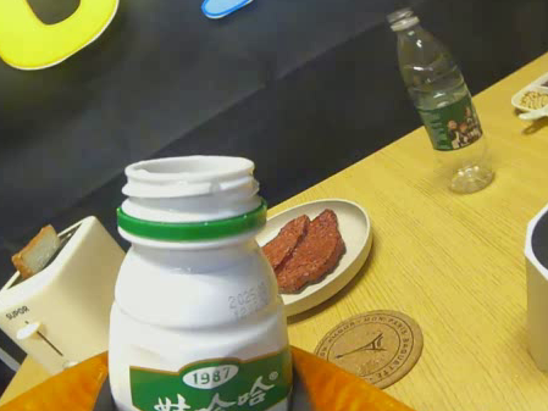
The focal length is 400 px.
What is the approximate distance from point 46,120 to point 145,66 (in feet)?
0.717

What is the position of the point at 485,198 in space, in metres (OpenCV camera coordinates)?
(0.235, -0.007, 0.401)

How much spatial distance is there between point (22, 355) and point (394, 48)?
1137 mm

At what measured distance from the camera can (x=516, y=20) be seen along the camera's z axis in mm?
707

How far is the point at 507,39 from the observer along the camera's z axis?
2.352 feet

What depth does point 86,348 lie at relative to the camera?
0.377 meters

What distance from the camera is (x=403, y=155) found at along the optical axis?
636 mm

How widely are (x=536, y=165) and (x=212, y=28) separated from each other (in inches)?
22.42

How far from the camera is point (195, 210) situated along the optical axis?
3.67 inches

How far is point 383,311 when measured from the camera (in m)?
0.326

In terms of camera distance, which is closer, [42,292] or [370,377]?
[370,377]

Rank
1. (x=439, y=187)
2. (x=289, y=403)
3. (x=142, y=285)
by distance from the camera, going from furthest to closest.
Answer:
(x=439, y=187) → (x=289, y=403) → (x=142, y=285)

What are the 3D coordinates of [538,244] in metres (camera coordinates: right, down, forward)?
(0.147, 0.025, 0.185)

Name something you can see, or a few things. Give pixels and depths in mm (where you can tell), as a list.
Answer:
- white toaster [60,300]: 357 mm
- oval plate [356,245]: 430 mm
- clear water bottle [443,101]
- round brown coaster [367,348]: 296 mm

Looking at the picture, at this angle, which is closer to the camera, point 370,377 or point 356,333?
point 370,377

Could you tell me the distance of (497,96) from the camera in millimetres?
628

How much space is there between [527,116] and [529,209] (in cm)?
23.1

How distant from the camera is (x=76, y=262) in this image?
0.381 meters
